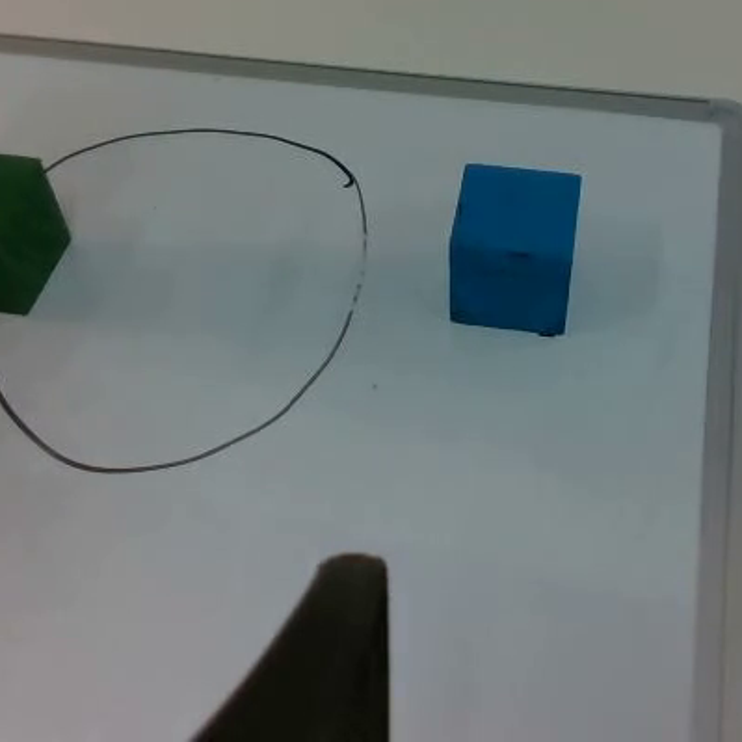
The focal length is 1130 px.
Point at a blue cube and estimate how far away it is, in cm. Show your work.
Position in the image: (510, 250)
Edges: (503, 327), (520, 170)
Span in the image = √((520 − 503)² + (327 − 170)²) = 158 px
Physical span ≈ 6.5 cm
Depth = focal length × physical span / span in the image = 1130 × 6.5 / 158 = 46.5 cm
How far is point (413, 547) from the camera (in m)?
0.411
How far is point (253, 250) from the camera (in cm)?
51.6
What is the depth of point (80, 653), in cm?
39.1
